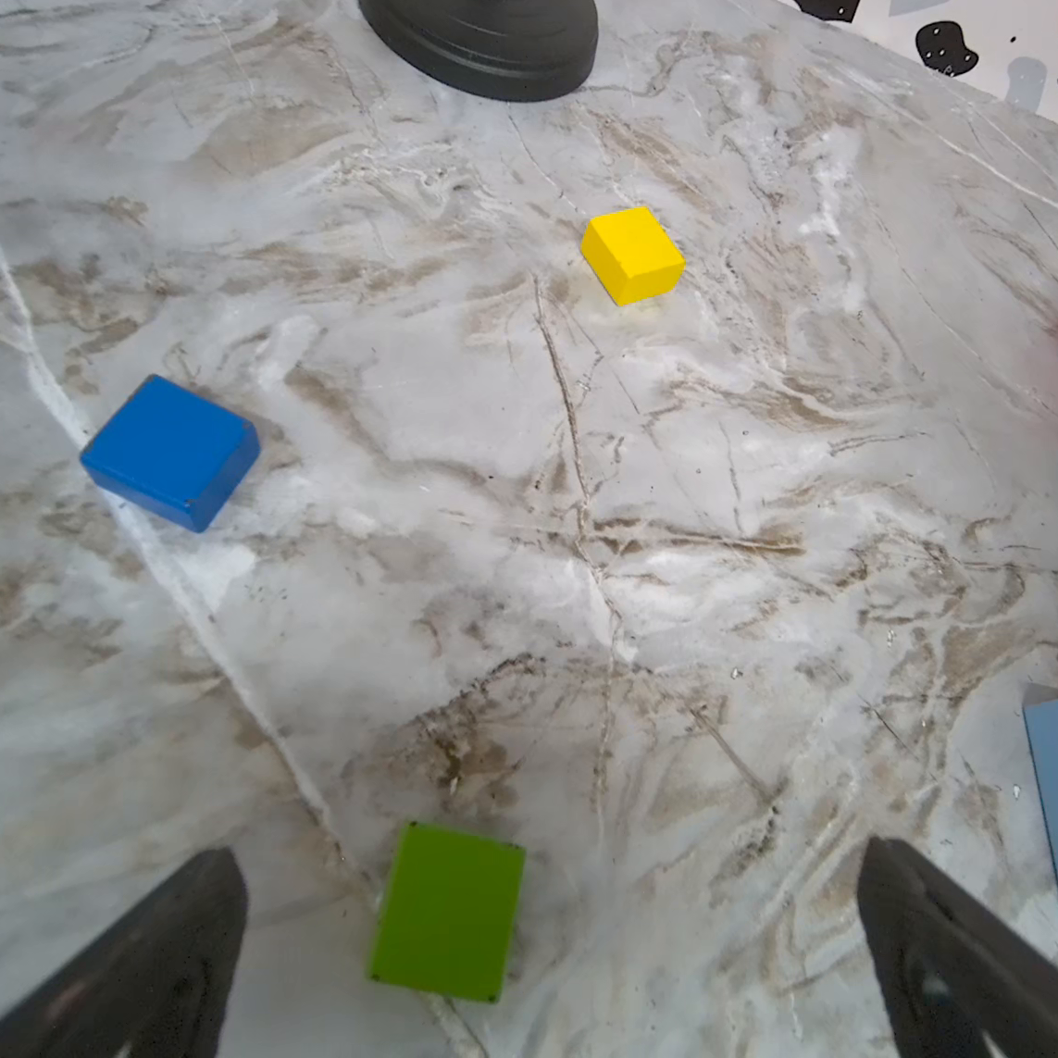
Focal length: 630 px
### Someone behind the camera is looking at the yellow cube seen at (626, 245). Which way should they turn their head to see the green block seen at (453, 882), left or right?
Left

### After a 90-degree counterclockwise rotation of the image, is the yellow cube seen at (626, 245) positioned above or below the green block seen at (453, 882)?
Above

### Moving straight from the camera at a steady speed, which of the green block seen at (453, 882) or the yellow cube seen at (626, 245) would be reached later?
The yellow cube

